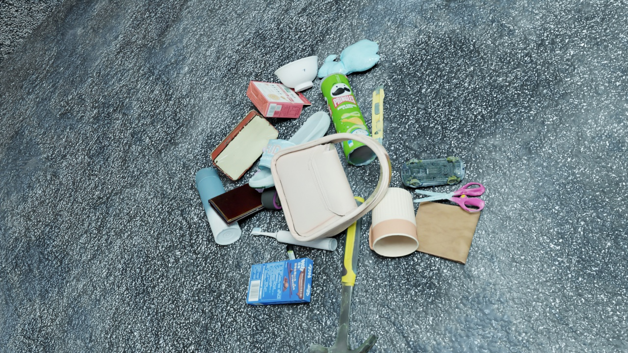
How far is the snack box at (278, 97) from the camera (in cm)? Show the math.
Edge pixels: (248, 97), (311, 103)
Real size ≈ 16.1 cm
Size in the image = √((311 − 248)² + (103 − 97)²) = 63 px
Focal length ≈ 450 px
Depth = focal length × real size / size in the image = 450 × 16.1 / 63 = 115.0 cm
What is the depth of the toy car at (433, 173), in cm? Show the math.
Edge pixels: (401, 174), (464, 170)
Real size ≈ 12.4 cm
Size in the image = √((464 − 401)² + (174 − 170)²) = 63 px
Depth = focal length × real size / size in the image = 450 × 12.4 / 63 = 88.6 cm
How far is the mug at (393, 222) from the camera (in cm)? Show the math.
Edge pixels: (393, 187), (393, 257)
Real size ≈ 13.3 cm
Size in the image = 257 − 187 = 70 px
Depth = focal length × real size / size in the image = 450 × 13.3 / 70 = 85.5 cm
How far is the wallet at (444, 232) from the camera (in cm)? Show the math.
Edge pixels: (415, 216), (474, 232)
Real size ≈ 11.3 cm
Size in the image = √((474 − 415)² + (232 − 216)²) = 61 px
Depth = focal length × real size / size in the image = 450 × 11.3 / 61 = 83.4 cm
